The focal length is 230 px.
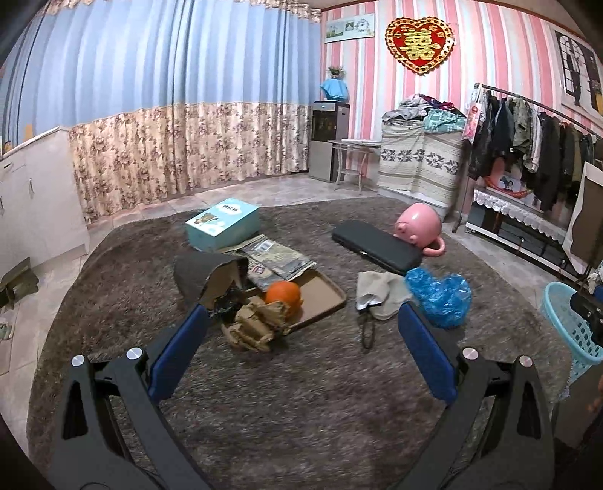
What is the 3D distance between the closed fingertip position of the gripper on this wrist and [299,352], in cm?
10.8

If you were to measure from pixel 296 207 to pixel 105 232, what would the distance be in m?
1.846

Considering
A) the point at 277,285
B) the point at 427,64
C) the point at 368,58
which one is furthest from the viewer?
the point at 368,58

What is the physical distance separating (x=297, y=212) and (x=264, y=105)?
2439 millimetres

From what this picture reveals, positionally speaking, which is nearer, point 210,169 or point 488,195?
point 488,195

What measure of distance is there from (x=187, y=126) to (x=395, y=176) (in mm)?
2063

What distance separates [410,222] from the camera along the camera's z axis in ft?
1.218

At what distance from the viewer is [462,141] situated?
1.459 meters

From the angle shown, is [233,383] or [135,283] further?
[135,283]

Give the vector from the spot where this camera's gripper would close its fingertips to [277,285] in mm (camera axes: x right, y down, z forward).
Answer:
(-25, 13, 112)

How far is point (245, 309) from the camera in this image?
0.710 feet

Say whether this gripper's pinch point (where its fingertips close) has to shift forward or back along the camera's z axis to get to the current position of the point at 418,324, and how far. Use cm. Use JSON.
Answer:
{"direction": "back", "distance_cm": 4.5}

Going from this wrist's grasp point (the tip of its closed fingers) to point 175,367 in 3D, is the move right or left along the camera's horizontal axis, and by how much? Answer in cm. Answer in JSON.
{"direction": "left", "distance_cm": 4.8}

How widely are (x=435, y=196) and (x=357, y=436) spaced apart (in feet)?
6.880

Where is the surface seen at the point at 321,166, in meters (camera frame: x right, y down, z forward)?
(0.259, -0.924, 2.834)

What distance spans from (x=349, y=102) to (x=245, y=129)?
1.353m

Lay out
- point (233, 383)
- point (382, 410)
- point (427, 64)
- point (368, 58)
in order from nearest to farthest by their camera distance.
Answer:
point (382, 410), point (233, 383), point (427, 64), point (368, 58)

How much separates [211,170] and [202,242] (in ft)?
7.400

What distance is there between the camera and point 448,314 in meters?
0.207

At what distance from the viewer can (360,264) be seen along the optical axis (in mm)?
349

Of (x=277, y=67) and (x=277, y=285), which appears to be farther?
(x=277, y=67)

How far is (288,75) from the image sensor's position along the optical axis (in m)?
2.320

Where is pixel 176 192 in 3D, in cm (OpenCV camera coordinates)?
(-126.3, -48.5, 209.8)

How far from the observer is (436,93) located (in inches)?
69.66

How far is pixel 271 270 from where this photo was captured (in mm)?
308

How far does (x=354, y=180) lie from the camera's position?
2740 millimetres

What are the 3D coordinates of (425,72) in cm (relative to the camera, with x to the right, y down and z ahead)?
(132.9, -179.3, 174.1)
